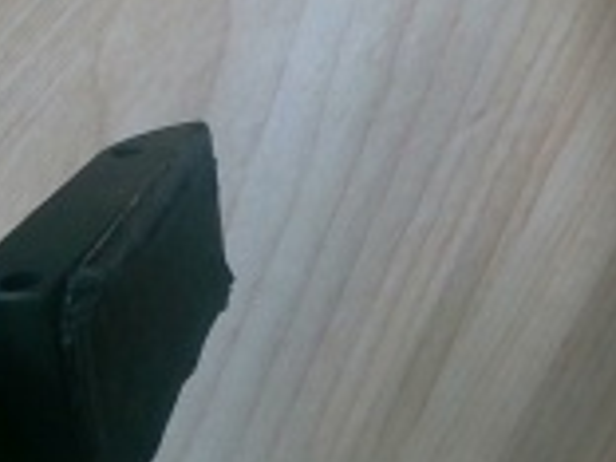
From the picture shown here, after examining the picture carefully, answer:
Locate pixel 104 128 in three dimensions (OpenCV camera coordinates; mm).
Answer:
(-36, -19, 163)

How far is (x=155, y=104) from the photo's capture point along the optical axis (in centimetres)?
16.2

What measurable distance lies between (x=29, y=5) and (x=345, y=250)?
79 millimetres

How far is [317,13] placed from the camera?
159mm

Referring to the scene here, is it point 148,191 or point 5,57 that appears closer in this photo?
point 148,191

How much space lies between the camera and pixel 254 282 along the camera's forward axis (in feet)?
0.492

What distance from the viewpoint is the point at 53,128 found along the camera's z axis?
0.166 meters

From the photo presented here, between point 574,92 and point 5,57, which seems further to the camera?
point 5,57

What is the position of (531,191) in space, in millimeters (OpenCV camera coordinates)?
(38, -7, 142)

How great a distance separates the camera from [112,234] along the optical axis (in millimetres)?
83

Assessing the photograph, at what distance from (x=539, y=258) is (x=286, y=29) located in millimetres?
63

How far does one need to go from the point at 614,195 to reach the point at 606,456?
0.042m

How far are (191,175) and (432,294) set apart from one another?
58 millimetres

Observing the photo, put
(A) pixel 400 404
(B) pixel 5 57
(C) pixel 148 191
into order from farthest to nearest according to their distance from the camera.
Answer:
(B) pixel 5 57 → (A) pixel 400 404 → (C) pixel 148 191

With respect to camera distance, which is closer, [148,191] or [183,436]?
[148,191]

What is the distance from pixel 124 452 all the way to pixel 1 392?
1.2cm

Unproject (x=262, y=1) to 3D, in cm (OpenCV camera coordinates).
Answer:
(-0.8, -4.3, 16.2)

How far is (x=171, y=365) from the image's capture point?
91 millimetres

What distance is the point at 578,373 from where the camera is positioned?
13.4cm

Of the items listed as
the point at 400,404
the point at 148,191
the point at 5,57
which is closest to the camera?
the point at 148,191

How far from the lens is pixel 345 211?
0.489ft

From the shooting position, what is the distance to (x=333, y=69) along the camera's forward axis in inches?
6.12
